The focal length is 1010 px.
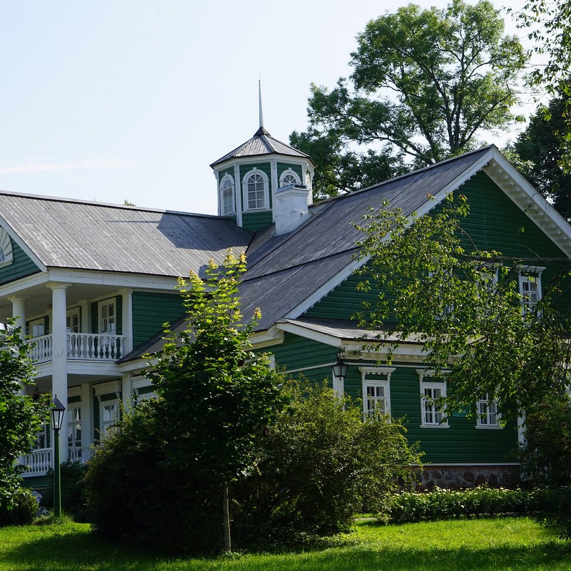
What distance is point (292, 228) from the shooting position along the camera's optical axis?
111 feet

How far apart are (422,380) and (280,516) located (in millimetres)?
8084

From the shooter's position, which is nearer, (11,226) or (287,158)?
(11,226)

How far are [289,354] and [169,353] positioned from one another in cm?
819

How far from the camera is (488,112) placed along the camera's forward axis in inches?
1853

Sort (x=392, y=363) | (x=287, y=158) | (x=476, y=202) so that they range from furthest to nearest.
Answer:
(x=287, y=158) > (x=476, y=202) > (x=392, y=363)

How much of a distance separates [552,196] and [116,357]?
2095 centimetres

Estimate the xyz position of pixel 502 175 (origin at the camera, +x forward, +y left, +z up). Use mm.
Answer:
(28270, -6038, 3068)

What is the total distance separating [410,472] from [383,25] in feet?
112

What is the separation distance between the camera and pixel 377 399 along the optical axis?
75.8 ft

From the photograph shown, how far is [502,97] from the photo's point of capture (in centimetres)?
4657

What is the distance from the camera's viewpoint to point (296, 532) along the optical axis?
16.5 m

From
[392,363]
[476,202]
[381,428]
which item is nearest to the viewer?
[381,428]

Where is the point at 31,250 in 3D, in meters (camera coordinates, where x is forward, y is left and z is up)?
(28.15, 7.05, 0.97)

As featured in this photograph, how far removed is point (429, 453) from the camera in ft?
77.6

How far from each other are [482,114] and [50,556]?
35636 millimetres

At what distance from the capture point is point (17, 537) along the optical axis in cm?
1834

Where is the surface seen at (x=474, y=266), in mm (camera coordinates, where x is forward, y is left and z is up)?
(16165, -3002, 300)

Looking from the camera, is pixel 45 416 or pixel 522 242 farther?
pixel 522 242

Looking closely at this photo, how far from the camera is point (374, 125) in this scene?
4787 cm

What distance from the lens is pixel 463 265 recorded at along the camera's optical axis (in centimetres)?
1610

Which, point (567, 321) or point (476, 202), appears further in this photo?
point (476, 202)

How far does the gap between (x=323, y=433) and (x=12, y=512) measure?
24.7 ft
